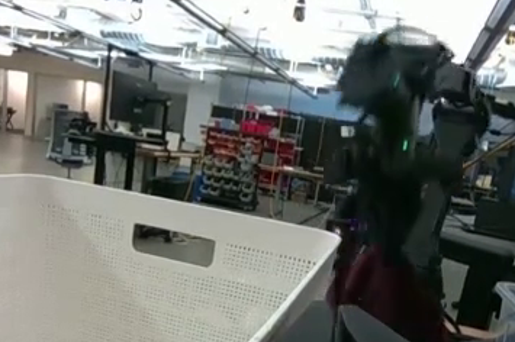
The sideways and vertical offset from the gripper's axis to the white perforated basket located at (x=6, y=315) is 259 millimetres to the left and 143 millimetres down.
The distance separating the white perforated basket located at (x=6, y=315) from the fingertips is 393 millimetres.
